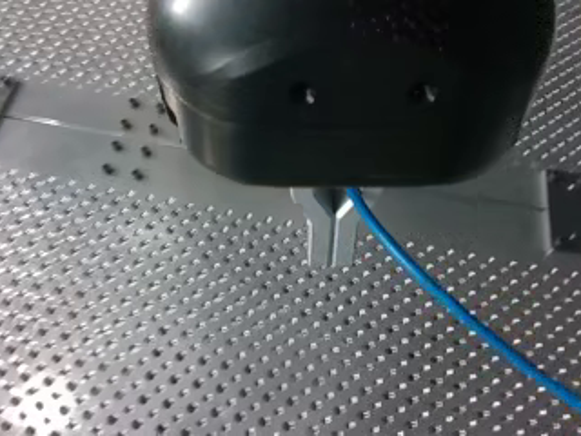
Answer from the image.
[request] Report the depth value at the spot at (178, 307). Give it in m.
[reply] 0.491
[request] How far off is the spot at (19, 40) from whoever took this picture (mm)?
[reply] 641
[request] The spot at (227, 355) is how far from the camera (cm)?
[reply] 47.2
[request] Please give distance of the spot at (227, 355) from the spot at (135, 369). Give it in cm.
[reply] 7.8
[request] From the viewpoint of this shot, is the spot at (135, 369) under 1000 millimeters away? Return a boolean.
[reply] true
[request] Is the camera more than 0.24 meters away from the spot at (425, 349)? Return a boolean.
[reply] true
